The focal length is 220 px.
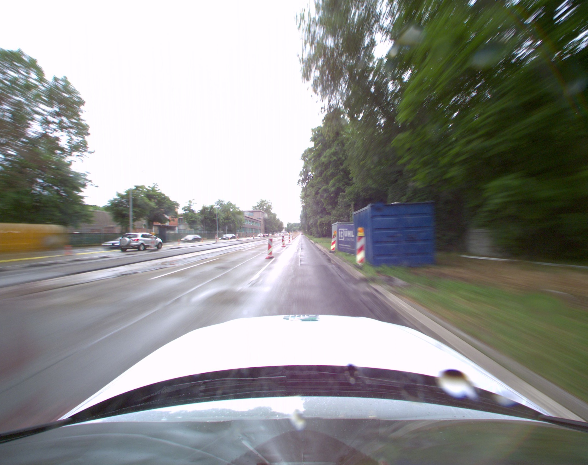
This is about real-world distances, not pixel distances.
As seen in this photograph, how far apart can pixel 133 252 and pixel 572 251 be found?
79.2ft

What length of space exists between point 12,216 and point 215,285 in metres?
28.7

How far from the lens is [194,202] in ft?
197

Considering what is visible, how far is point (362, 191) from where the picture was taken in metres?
18.1

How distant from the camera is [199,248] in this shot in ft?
70.6

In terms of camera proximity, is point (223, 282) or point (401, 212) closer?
point (223, 282)

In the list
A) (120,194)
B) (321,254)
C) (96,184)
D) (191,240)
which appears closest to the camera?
(321,254)

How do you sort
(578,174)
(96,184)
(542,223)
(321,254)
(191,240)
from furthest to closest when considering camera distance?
1. (191,240)
2. (96,184)
3. (321,254)
4. (542,223)
5. (578,174)

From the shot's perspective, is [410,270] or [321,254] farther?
[321,254]

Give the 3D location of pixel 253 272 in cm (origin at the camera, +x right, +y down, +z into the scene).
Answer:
(-177, 161, 860)

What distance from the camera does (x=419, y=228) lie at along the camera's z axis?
27.0 feet

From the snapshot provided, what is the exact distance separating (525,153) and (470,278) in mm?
3446

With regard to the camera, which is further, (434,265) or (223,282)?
(434,265)

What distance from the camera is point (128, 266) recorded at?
10609 mm

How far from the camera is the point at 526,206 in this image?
6.54 meters

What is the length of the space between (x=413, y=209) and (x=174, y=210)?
43802 millimetres

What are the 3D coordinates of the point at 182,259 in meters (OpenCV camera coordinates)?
(-6.93, 1.66, 13.21)

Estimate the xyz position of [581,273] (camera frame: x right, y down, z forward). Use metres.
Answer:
(6.89, 1.02, 5.35)

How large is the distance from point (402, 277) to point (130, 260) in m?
14.0

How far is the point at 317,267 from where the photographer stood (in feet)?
32.1

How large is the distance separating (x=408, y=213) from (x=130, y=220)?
3527 cm

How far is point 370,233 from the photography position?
827 centimetres

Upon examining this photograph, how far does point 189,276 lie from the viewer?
7.98 meters
